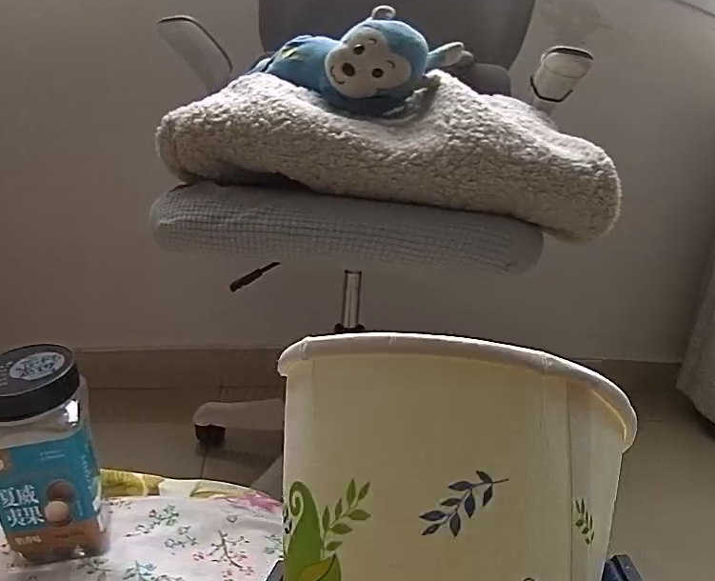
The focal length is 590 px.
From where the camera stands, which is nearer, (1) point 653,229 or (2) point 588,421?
(2) point 588,421

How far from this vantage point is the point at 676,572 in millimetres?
760

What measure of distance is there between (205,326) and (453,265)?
801 millimetres

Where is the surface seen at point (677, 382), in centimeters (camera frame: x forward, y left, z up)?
(133.4, -81.5, -20.9)

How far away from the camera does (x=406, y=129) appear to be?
67.5 cm

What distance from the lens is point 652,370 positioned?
1.419 metres

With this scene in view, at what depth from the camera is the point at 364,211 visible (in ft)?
2.103

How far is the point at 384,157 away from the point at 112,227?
2.698ft

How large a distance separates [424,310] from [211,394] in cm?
52.0

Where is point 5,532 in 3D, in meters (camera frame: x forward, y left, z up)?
(0.389, 0.298, -0.173)

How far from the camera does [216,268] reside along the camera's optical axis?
4.182 feet

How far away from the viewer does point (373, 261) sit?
65.0 cm

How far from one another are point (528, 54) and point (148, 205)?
34.74 inches

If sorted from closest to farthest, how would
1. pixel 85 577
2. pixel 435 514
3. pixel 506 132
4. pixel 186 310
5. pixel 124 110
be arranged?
pixel 435 514, pixel 85 577, pixel 506 132, pixel 124 110, pixel 186 310

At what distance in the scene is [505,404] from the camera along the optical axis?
0.083 m

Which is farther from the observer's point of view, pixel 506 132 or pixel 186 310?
pixel 186 310

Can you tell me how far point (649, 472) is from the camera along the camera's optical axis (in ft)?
3.431

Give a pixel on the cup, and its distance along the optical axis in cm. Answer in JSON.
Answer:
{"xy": [441, 558], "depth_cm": 7.6}
